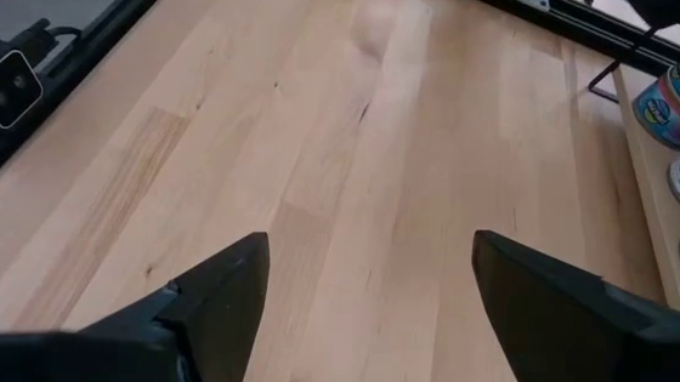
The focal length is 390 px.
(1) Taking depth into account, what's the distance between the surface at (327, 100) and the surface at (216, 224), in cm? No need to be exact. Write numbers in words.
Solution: Sixteen centimetres
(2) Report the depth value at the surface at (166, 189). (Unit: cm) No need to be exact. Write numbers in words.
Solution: Twenty-nine centimetres
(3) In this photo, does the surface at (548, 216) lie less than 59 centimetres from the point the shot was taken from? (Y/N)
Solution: Y
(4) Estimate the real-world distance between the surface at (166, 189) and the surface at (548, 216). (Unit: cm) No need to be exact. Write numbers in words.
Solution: Thirty-four centimetres
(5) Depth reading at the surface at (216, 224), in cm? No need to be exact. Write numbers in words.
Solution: Twenty-nine centimetres
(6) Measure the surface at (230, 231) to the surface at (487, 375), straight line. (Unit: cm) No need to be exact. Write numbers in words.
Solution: Twenty-two centimetres
